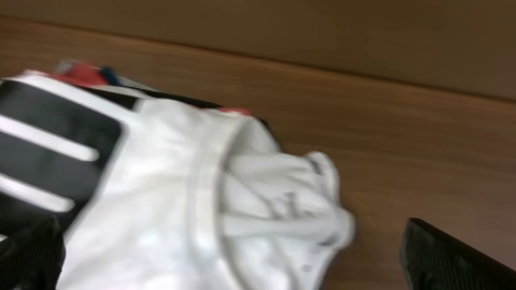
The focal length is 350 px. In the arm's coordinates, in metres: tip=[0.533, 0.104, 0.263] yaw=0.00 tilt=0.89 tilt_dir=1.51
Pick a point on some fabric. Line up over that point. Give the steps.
Fabric: pixel (204, 219)
Spot straight below the gripper: (217, 255)
Gap right in the image ≈ -0.009 m
Gap up in the image ≈ 0.020 m
Image right, in the arm's axes = (cos(yaw), sin(yaw)) = (cos(0.00), sin(0.00)) = (1.000, 0.000)
Image up, in the arm's axes = (-sin(yaw), cos(yaw)) = (0.000, 1.000)
Move = gap right × image right + gap up × image up = -0.009 × (1.000, 0.000) + 0.020 × (0.000, 1.000) = (-0.009, 0.020) m
Target = tip + move = (0.533, 0.104) + (-0.009, 0.020) = (0.524, 0.124) m
Length of the move = √((-0.009)² + 0.020²) = 0.022 m
Already lined up (within 0.02 m)? 0.022 ≥ 0.02, so no
